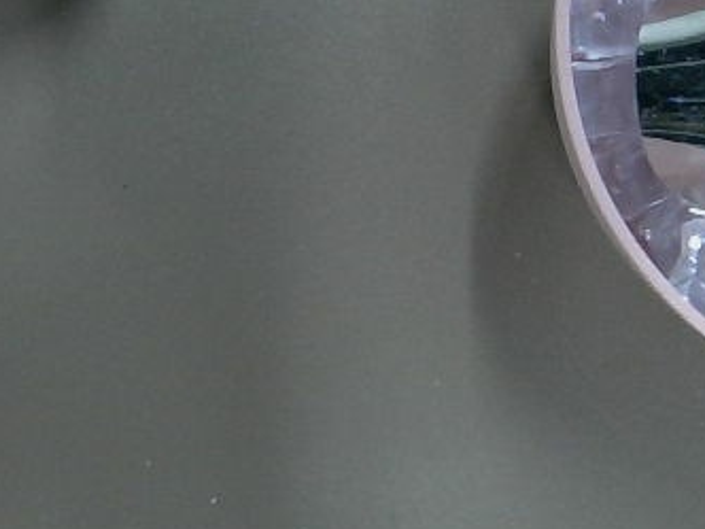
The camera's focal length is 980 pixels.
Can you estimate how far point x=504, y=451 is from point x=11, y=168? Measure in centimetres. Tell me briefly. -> Around 20.0 cm.
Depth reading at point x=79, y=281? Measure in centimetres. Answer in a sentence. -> It's 34.4 cm away.
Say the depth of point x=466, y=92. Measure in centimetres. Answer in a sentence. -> The depth is 34.8 cm.
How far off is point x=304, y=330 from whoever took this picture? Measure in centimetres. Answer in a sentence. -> I'd say 34.8 cm.
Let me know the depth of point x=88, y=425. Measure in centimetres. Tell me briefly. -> Approximately 34.5 cm.
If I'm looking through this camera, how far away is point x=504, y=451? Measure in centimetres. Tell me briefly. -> 35.1 cm, roughly.
